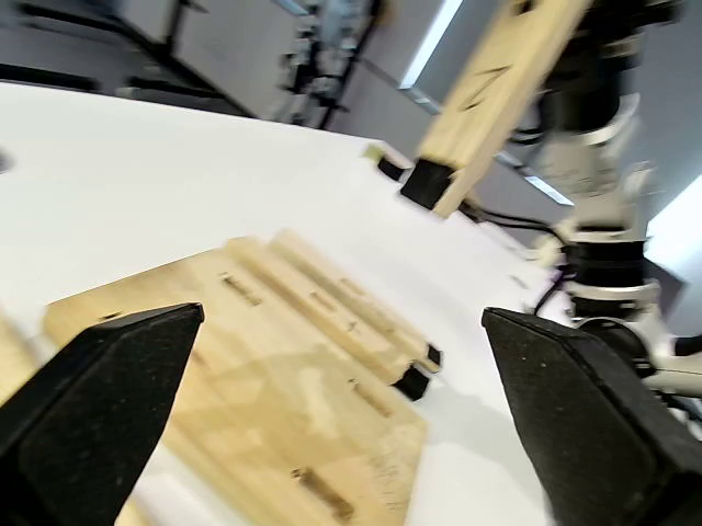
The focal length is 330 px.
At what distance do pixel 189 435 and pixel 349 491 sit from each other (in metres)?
0.103

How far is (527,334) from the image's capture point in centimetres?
7.8

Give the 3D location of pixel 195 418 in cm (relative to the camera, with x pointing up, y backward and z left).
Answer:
(-7.6, -19.4, 9.0)

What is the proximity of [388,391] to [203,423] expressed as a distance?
0.157m

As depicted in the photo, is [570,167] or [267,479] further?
[570,167]

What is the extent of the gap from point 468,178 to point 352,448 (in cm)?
19.0

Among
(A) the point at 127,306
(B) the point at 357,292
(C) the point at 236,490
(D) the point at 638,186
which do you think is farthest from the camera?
(B) the point at 357,292

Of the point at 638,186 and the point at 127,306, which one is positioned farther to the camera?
the point at 638,186

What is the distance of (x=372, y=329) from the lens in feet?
1.108

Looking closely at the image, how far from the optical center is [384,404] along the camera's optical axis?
0.917 feet

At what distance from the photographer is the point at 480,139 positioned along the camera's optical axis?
166 millimetres

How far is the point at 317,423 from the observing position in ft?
0.771

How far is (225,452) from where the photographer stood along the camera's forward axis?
0.189m

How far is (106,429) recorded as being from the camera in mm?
63

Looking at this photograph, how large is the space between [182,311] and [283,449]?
0.495 feet

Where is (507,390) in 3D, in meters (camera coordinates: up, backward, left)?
(-0.027, -0.088, -0.041)

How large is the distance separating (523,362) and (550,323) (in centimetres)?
1.1

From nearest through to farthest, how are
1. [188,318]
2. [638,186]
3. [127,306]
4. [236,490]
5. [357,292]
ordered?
[188,318] → [236,490] → [127,306] → [638,186] → [357,292]

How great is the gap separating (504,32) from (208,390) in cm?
27.2

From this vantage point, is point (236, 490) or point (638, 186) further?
point (638, 186)

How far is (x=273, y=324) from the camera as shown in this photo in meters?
0.284

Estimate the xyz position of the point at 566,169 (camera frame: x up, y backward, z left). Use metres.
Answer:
(0.096, -0.273, -0.176)

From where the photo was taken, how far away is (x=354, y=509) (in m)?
0.204
